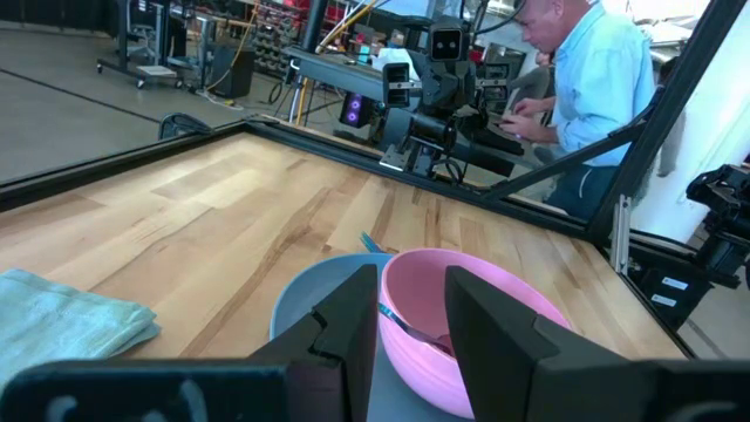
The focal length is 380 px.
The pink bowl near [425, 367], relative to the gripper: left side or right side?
right
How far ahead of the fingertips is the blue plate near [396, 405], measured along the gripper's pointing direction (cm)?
12.2
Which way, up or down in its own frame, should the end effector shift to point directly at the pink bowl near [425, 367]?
down
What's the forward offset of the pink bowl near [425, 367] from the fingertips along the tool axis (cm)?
9.6
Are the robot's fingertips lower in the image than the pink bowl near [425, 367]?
no
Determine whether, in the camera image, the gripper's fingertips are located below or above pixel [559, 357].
above
